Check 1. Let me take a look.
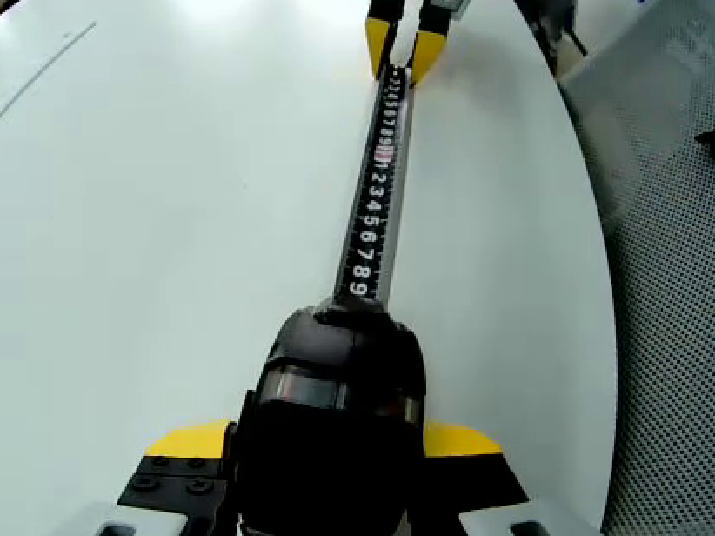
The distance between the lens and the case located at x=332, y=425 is 7 centimetres.
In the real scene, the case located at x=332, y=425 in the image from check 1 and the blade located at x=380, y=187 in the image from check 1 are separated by 16 centimetres, point to point.
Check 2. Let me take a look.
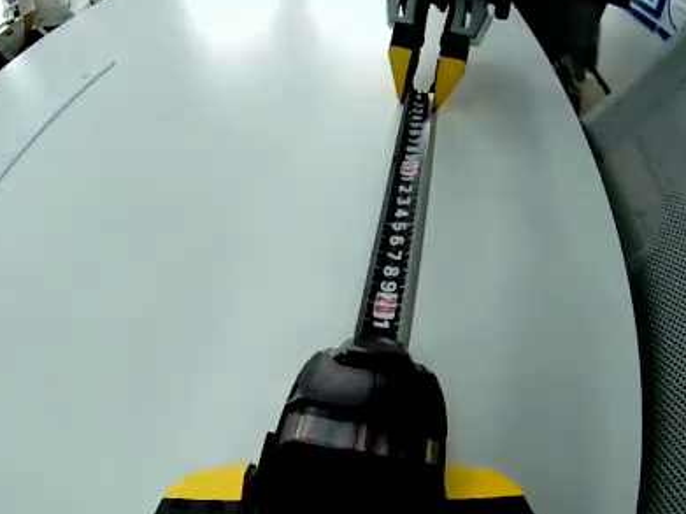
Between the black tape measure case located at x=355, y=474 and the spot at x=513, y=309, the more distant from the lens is the spot at x=513, y=309.
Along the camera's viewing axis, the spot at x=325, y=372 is 9 centimetres out.
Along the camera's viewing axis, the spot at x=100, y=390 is 16 centimetres out.
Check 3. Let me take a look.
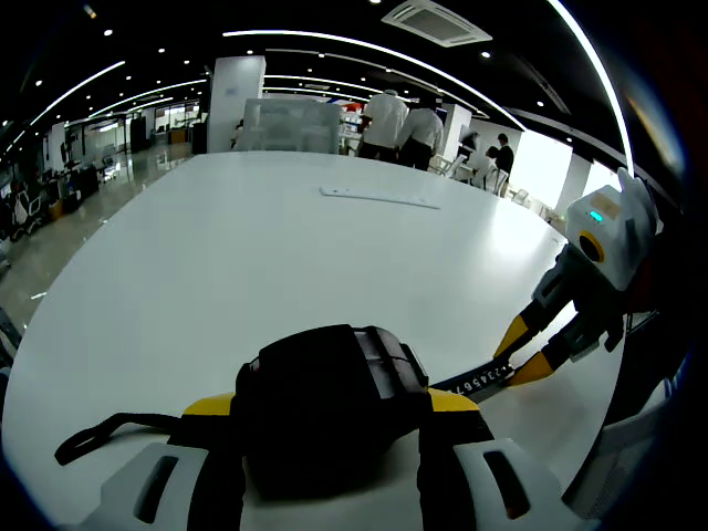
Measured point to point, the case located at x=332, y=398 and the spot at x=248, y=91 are 484 centimetres apart.
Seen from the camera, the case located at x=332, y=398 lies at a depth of 6 centimetres.
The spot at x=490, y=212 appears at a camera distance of 60 centimetres.
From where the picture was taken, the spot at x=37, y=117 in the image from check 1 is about 23 centimetres away.
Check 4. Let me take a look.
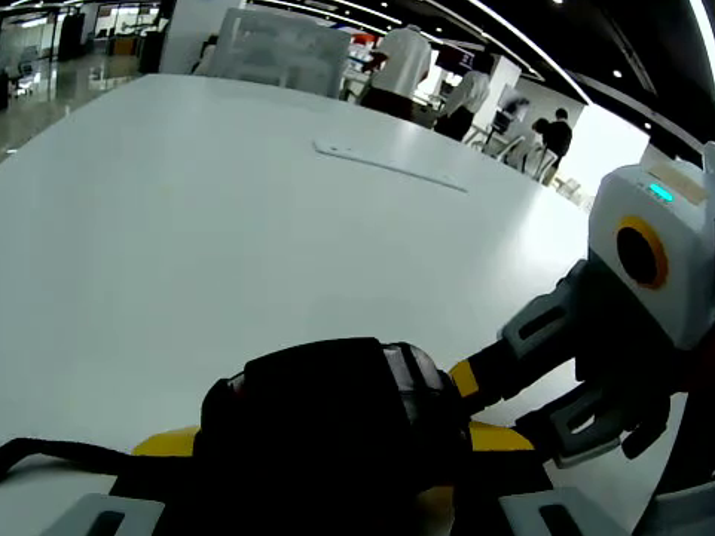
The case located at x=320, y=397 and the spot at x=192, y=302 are 13 centimetres apart.
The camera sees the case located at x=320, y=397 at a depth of 7 centimetres.
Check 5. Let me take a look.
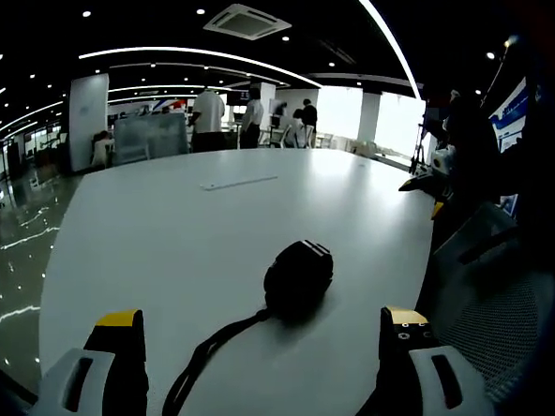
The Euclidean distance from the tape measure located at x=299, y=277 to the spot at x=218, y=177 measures 53 centimetres.
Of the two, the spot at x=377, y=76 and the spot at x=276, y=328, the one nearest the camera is the spot at x=276, y=328.
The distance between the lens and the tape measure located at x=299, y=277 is 21 centimetres.
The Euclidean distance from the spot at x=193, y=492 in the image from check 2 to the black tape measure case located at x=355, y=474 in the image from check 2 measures 5 centimetres.
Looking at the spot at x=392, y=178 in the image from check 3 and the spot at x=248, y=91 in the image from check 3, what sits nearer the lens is the spot at x=392, y=178 in the image from check 3.
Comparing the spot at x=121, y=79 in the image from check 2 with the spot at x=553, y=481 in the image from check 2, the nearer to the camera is the spot at x=553, y=481 in the image from check 2.
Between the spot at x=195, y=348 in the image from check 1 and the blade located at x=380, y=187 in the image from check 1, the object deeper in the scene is the blade located at x=380, y=187 in the image from check 1.
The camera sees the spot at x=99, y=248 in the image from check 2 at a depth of 21 centimetres.
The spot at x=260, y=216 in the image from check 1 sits 20 centimetres from the camera.
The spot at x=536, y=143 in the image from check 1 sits 24 centimetres from the camera.
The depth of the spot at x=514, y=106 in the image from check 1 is 26 centimetres.
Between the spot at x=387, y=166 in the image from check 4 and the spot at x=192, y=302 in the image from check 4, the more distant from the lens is the spot at x=387, y=166 in the image from check 4.
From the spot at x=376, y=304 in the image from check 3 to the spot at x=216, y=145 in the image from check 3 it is 464 centimetres.
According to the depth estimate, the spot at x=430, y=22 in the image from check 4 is 486 centimetres from the camera.
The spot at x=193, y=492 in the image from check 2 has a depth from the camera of 8 centimetres.
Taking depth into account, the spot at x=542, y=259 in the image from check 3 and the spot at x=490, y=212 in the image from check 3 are 25 centimetres apart.
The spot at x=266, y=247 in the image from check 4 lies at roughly 22 centimetres from the camera.
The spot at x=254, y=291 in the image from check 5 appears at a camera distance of 25 centimetres.
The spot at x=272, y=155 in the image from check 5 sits 109 centimetres from the camera.
